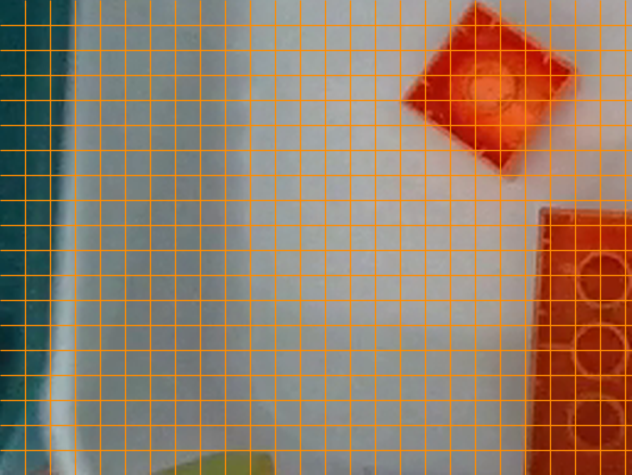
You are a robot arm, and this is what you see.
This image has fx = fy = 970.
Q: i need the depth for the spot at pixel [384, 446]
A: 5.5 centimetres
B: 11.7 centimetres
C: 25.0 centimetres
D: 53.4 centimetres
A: C
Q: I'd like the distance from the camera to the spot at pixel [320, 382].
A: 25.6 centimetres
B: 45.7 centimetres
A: A
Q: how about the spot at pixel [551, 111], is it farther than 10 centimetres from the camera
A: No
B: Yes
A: B
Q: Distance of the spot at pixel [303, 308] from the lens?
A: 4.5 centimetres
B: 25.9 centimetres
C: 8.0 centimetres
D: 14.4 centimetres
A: B
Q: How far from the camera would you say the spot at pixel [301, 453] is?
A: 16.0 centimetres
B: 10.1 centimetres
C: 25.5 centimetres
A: C
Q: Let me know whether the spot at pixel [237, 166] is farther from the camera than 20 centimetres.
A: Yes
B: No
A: A
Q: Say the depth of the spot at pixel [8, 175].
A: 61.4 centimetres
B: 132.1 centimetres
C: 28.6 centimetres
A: C
